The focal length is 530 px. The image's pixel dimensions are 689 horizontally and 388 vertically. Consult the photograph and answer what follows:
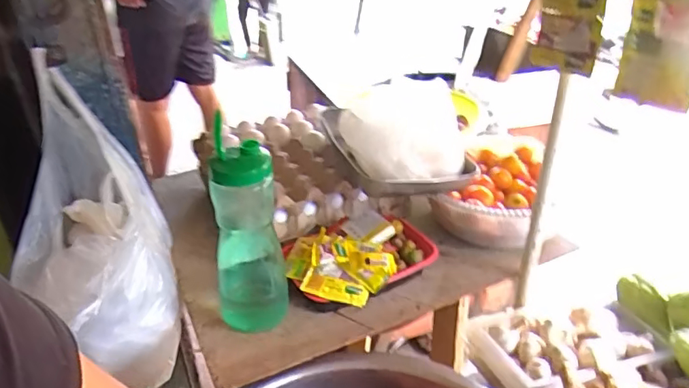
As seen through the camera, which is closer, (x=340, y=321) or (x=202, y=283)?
(x=340, y=321)

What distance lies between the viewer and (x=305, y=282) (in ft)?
2.321

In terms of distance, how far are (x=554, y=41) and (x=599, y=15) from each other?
0.057 meters

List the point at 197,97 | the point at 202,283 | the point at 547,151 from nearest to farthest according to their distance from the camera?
the point at 547,151 < the point at 202,283 < the point at 197,97

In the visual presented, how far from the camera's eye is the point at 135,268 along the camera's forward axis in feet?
2.152

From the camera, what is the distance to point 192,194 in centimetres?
101.2

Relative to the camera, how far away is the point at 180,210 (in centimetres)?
102.6

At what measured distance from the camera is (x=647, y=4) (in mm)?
503

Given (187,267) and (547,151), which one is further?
(187,267)

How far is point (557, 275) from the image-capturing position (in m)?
1.007

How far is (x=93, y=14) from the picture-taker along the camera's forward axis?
2.367ft

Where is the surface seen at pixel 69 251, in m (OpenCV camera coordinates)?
(-0.350, 0.073, 0.680)

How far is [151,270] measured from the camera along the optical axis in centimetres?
70.1

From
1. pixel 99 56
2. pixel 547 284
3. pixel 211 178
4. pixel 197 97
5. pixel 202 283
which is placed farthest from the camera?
pixel 197 97

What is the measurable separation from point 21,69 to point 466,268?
65.9 centimetres

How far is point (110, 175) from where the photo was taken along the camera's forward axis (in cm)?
73.3

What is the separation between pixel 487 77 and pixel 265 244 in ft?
2.560

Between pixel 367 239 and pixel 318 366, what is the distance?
18.1cm

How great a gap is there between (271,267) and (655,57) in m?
0.497

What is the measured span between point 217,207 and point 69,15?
0.322 m

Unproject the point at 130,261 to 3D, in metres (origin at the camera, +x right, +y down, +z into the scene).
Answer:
(-0.262, 0.083, 0.654)

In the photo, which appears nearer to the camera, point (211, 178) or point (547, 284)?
point (211, 178)

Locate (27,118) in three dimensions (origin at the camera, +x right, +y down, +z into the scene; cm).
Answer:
(-41.5, -9.9, 69.9)
